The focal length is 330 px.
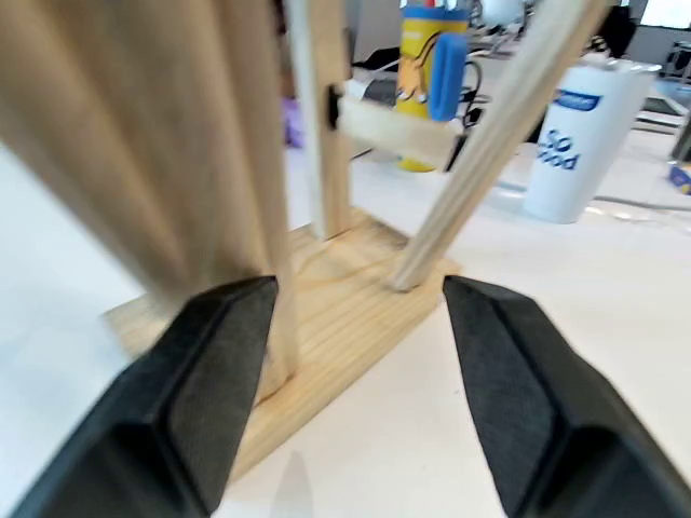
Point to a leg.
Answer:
[162,140]

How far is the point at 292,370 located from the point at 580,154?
361 mm

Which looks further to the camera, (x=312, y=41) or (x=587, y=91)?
(x=587, y=91)

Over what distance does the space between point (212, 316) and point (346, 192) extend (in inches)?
9.45

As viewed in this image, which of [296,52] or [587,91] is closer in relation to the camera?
[296,52]

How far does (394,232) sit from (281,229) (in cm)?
22.0

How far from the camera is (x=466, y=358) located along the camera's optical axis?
87 mm

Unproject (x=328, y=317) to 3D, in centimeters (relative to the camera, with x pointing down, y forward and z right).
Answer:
(3.0, 22.9, -1.4)

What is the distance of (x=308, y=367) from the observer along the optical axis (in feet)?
0.645

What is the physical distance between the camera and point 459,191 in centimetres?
19.0

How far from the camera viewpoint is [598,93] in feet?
1.008

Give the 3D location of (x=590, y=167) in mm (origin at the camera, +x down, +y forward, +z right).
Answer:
(-113, 347, 254)

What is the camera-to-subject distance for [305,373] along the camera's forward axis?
192mm

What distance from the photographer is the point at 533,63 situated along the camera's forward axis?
0.462ft

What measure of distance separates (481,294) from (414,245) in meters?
0.151

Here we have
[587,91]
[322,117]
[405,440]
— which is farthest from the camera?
[587,91]

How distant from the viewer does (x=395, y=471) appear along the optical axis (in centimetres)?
17.0

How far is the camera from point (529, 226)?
387 mm

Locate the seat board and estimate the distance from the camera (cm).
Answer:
(335, 313), 23.3 cm
